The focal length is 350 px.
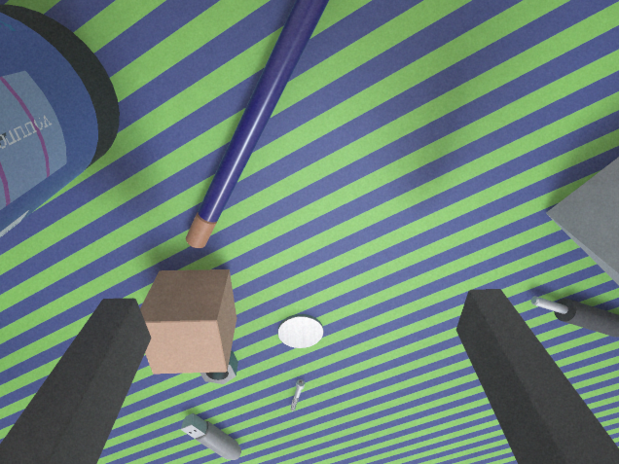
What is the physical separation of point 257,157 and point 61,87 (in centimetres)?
5.7

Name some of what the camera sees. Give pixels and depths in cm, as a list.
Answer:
- coin (300,331): 16.8 cm
- plug (583,315): 15.8 cm
- bolt (299,387): 18.8 cm
- pen (257,115): 10.8 cm
- cube (190,321): 12.5 cm

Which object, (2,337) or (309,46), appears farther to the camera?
(2,337)

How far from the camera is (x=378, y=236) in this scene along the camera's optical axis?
14.3 cm

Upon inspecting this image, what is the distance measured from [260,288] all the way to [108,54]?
100 mm

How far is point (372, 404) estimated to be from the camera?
0.207m

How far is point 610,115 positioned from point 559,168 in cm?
2.2

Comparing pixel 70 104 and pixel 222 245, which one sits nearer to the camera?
pixel 70 104

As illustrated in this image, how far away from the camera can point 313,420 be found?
0.703ft

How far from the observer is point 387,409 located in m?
0.210

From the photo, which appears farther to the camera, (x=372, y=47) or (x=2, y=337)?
(x=2, y=337)

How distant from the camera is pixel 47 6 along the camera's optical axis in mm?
98

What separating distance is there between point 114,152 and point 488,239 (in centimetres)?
14.5

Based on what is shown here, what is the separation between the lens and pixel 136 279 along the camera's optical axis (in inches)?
5.93

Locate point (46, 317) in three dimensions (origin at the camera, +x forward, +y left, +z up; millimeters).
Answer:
(161, 119, -39)

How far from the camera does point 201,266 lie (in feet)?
0.486

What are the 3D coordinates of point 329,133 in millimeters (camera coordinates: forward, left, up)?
(120, -7, 33)

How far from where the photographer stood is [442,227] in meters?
0.142
